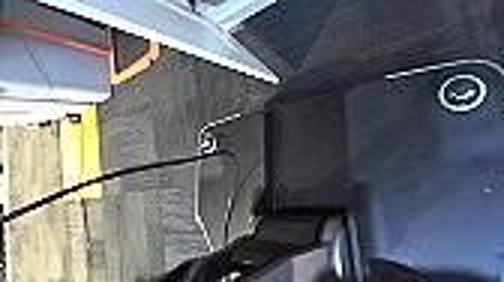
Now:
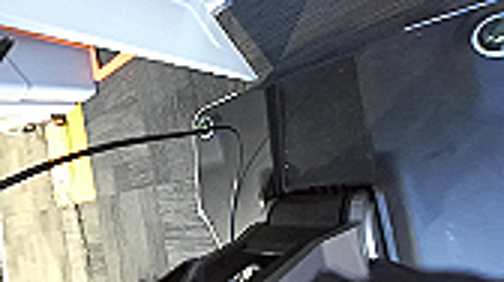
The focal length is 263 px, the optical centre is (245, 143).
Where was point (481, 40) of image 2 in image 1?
[446, 95]
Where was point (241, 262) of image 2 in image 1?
[225, 268]
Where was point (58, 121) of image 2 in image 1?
[73, 118]
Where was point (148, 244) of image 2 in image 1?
[148, 244]
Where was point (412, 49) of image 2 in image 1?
[390, 95]
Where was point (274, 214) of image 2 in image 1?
[261, 228]
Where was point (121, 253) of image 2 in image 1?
[121, 250]
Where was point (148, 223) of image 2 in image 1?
[149, 224]
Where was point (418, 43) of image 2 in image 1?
[396, 91]
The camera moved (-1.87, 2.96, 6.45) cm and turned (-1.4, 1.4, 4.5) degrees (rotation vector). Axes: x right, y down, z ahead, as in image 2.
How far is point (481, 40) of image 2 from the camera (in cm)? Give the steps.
In image 1: (446, 95)
Lens distortion: small
Without the rotation = (446, 95) rotated by (1.4, -1.4, -4.5) degrees = (433, 74)
Shift in x = 433 - 481 = -48 px
Pixels from centre = 433 - 245 = 188 px
Depth = (focal length * move right - pixels from centre * move ahead) / shift = (263 * (-1.87) - 188 * 6.45) / (-48) = (-491.81 - 1212.6) / (-48) = -1704.41 / (-48) = 35.5 cm
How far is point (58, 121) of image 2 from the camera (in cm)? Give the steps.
In image 1: (73, 118)
Lens distortion: small
Without the rotation = (73, 118) rotated by (1.4, -1.4, -4.5) degrees = (62, 125)
Shift in x = 62 - 58 = 4 px, too small to triangulate
Estimated depth ≈ 170.2 cm
